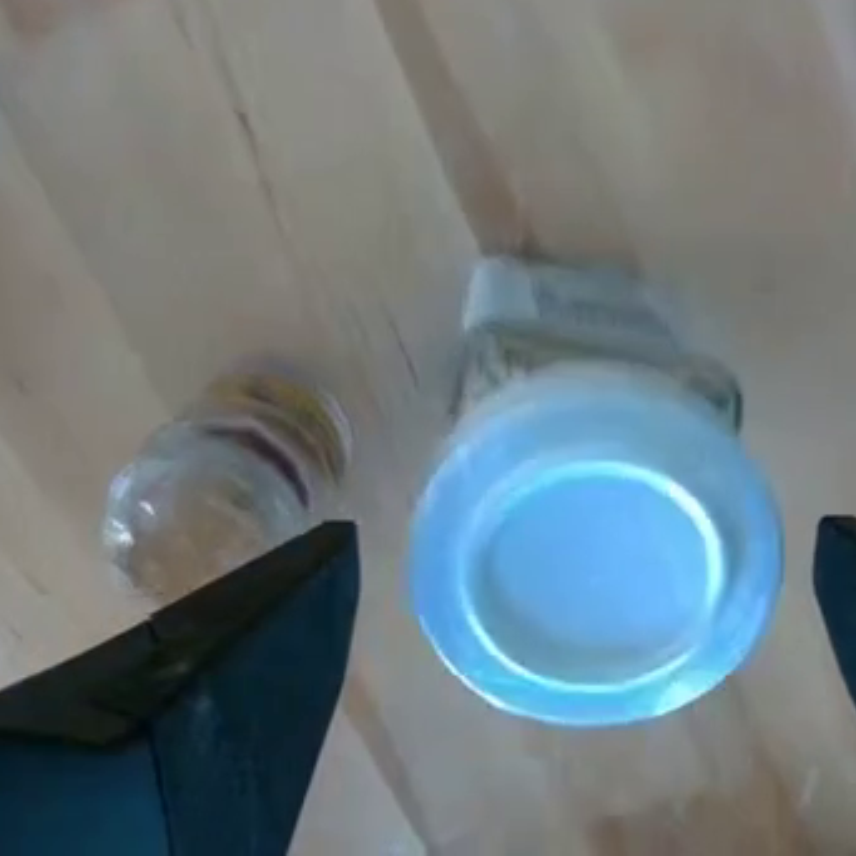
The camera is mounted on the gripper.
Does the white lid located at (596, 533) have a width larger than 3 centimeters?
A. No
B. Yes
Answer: B
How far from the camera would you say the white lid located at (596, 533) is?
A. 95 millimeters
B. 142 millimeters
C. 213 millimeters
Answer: A
